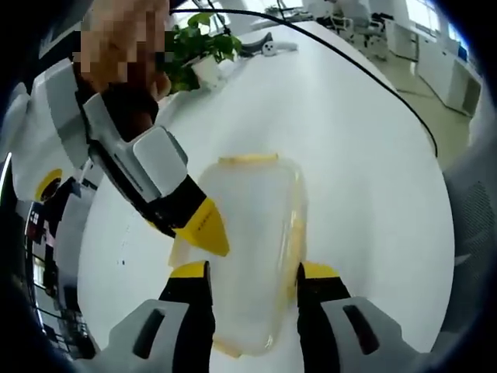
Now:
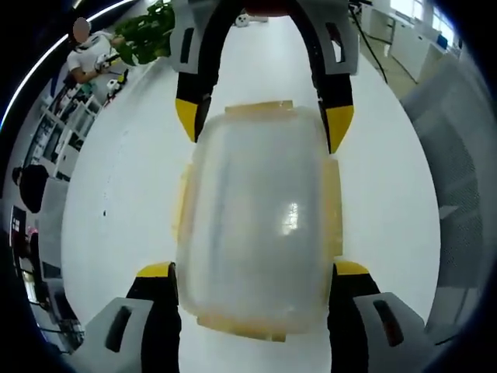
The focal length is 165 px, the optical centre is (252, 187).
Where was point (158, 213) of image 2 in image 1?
hidden
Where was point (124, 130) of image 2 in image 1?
hidden
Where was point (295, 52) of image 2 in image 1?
[329, 101]
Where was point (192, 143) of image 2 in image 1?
hidden
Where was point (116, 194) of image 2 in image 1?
[135, 250]
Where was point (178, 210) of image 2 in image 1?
hidden
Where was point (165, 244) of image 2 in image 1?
hidden
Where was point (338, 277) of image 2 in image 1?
on the gripper
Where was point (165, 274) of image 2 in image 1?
on the gripper
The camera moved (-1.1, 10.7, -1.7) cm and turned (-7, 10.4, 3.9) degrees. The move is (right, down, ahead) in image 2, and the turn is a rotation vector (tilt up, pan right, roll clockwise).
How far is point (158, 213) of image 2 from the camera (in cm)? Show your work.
Same point in image 1: hidden, so can't triangulate
Estimated depth ≈ 20.7 cm
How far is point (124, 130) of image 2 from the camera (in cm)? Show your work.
Same point in image 1: hidden, so can't triangulate
Estimated depth ≈ 32.5 cm
